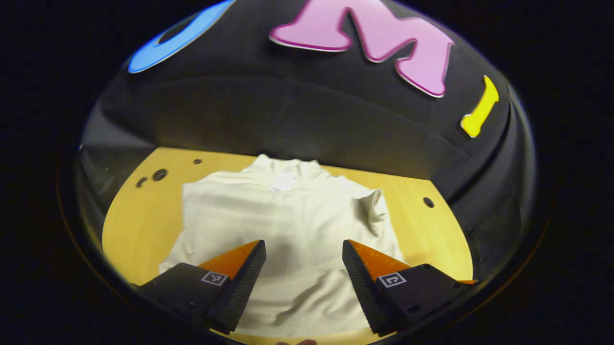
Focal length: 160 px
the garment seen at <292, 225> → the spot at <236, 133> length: 25.8 centimetres.
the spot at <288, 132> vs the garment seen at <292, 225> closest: The garment seen at <292, 225>.
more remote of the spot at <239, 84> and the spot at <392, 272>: The spot at <239, 84>.
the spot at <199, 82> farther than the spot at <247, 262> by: 8.9 centimetres.
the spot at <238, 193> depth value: 30.7 centimetres.
